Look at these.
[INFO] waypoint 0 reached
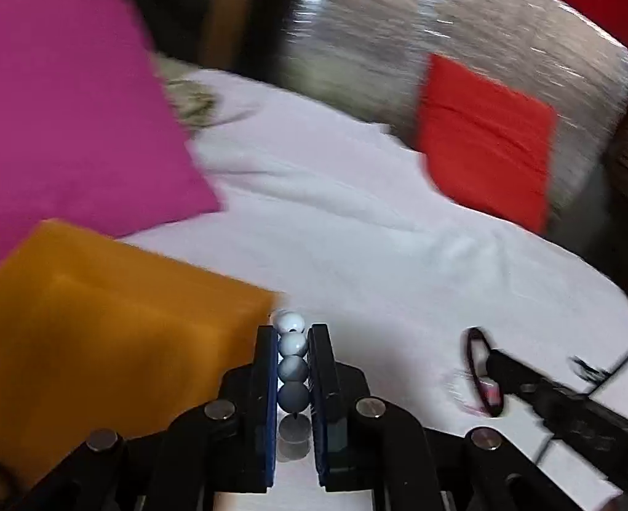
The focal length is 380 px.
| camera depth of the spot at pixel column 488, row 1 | 29.1 inches |
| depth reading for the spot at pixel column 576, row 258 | 29.1 inches |
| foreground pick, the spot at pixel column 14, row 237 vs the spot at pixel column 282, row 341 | the spot at pixel column 282, row 341 |
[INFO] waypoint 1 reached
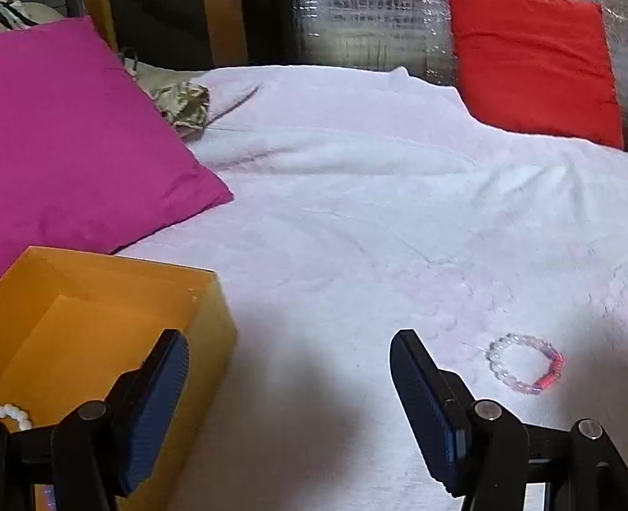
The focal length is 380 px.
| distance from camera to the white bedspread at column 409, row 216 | 14.8 inches |
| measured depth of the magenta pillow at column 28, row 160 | 11.0 inches |
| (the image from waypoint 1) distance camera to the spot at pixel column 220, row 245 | 13.9 inches |
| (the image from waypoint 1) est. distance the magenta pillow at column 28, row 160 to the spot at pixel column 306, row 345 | 12.1 inches |
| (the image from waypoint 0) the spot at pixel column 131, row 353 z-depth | 9.9 inches |
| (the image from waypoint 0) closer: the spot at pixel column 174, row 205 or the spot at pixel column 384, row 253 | the spot at pixel column 174, row 205 |
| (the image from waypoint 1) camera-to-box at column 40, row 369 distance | 9.2 inches |
